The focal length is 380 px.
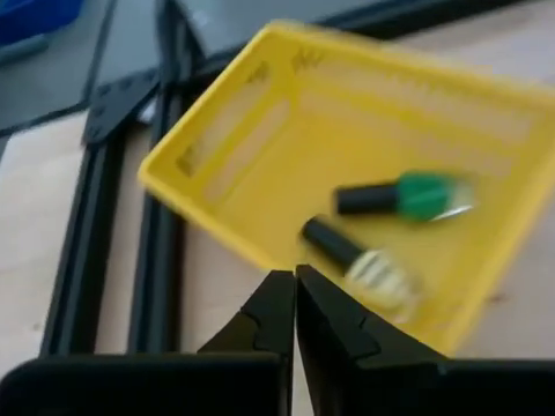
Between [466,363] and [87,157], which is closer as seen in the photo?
[466,363]

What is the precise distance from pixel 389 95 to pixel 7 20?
2705 mm

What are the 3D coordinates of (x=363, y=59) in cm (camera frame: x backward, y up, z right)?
(-18.2, 7.1, 4.1)

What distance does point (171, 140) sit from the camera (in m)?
0.19

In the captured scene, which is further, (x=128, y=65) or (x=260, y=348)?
(x=128, y=65)

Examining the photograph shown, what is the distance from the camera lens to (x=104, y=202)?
24.4 centimetres

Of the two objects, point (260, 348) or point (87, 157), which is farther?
point (87, 157)

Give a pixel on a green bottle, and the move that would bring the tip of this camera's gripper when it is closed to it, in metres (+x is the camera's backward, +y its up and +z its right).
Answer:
[405,197], offset (-0.076, 0.025, 0.058)

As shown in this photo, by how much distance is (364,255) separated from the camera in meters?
0.18

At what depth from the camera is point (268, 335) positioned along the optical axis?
0.212ft

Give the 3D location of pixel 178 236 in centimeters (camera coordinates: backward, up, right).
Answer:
(-21.8, -1.7, -5.9)

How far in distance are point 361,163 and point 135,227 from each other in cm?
14.8

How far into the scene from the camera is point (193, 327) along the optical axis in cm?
19.9

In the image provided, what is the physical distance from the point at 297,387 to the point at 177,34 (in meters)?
0.25

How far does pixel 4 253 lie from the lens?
0.27 meters

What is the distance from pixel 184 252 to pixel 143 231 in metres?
0.03

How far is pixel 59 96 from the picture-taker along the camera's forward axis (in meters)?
1.86

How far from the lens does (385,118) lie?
202 mm
